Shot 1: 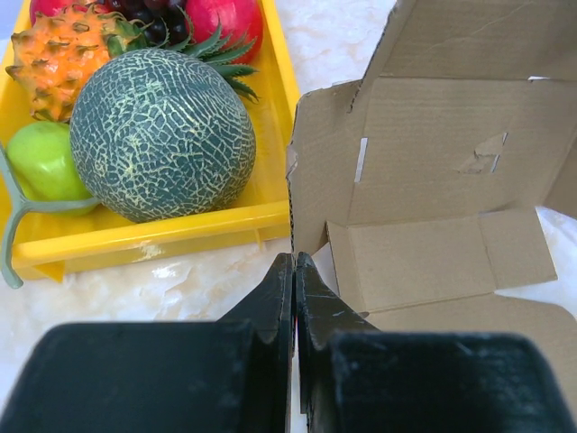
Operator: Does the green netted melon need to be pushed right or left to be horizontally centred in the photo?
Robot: right
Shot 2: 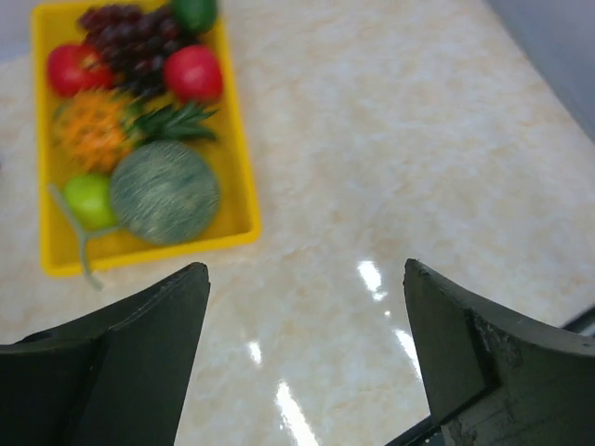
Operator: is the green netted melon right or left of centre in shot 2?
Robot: left
